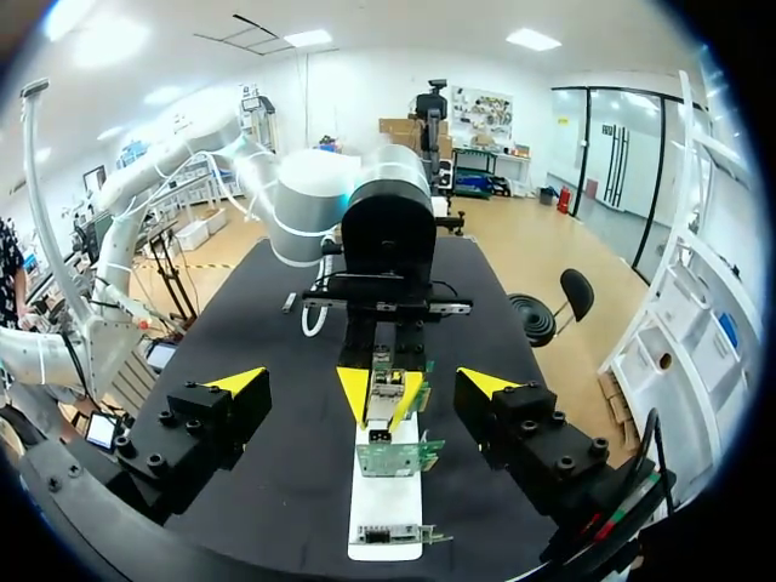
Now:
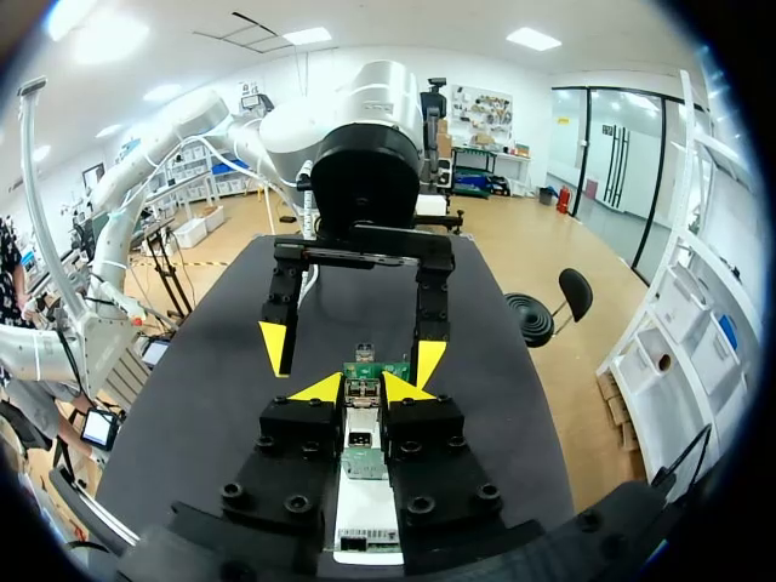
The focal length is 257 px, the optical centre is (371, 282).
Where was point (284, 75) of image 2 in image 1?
[285, 77]
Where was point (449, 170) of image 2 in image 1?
[450, 171]
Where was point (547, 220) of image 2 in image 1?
[548, 220]
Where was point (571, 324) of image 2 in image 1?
[573, 324]
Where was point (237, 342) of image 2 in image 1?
[246, 345]
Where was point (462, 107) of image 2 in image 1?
[462, 108]
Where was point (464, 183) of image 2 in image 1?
[465, 184]
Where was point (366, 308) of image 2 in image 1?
hidden
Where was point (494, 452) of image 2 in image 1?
hidden
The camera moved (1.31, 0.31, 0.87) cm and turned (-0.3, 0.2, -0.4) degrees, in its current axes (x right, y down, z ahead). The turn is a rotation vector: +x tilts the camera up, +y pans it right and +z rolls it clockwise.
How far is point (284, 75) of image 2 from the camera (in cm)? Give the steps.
In image 1: (285, 77)
Lens distortion: too large to triangulate
Depth by eye ≈ 276.6 cm
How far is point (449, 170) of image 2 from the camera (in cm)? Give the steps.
In image 1: (450, 171)
Lens distortion: too large to triangulate
Depth by eye ≈ 304.8 cm
